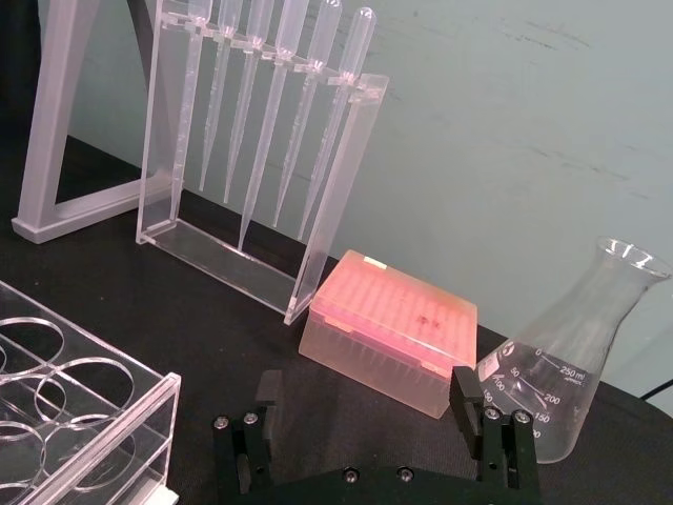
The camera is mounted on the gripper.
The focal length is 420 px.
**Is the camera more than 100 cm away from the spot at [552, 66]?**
No

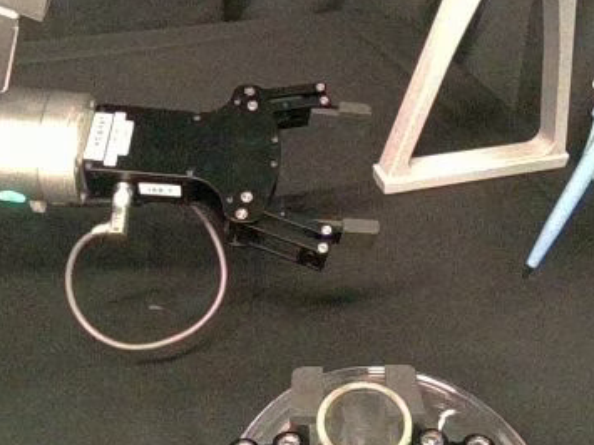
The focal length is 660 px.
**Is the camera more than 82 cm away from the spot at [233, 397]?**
No

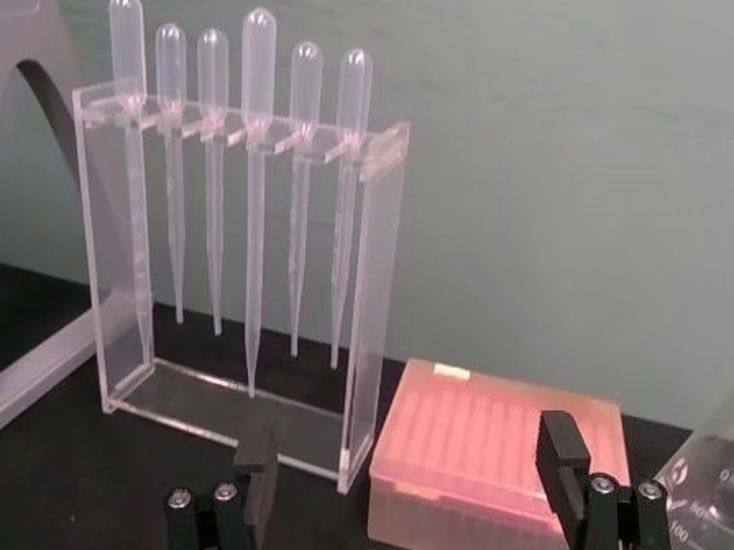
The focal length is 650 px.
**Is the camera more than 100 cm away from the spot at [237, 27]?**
No

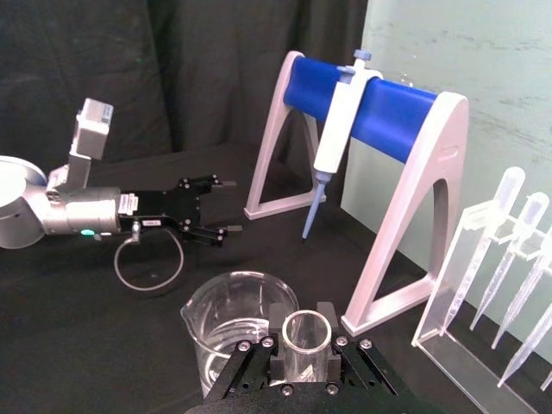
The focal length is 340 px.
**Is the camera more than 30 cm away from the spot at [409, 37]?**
Yes

